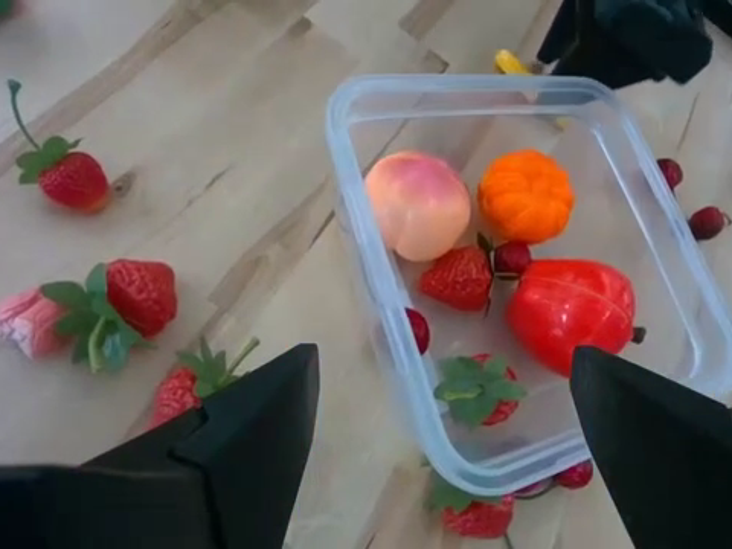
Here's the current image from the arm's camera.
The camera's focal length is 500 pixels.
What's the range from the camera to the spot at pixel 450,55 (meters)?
0.333 m
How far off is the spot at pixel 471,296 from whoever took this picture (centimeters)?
23.4 cm
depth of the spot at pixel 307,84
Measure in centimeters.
28.7 cm
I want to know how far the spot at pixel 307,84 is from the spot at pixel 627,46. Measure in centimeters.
16.8 cm
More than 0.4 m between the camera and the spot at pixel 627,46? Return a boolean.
False
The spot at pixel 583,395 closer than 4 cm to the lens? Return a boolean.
False
